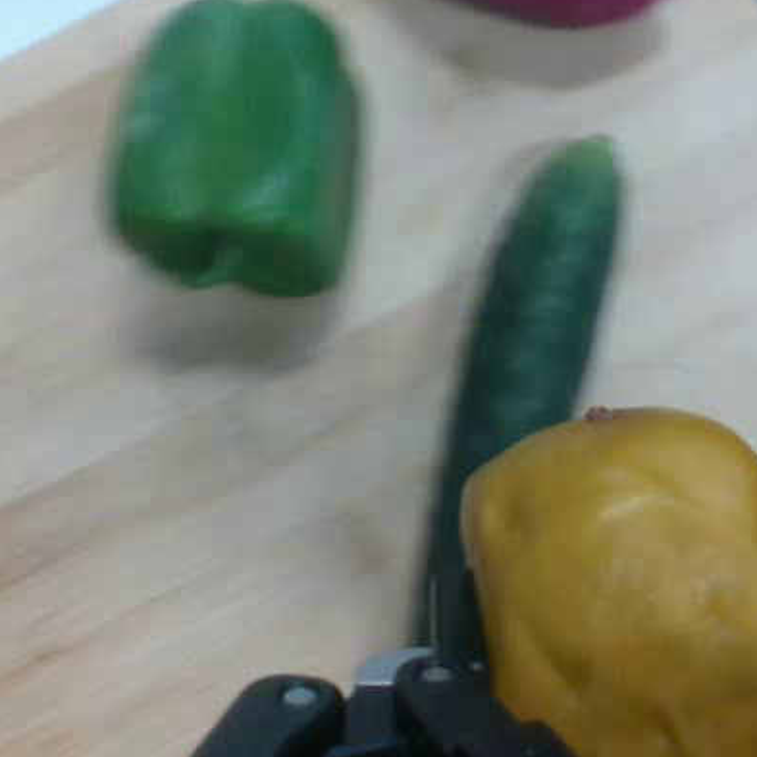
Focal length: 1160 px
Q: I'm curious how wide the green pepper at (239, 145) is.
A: Approx. 7.3 cm.
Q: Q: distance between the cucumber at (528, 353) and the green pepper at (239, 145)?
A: Approx. 9.7 cm.
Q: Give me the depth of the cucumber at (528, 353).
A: Approx. 32.1 cm.
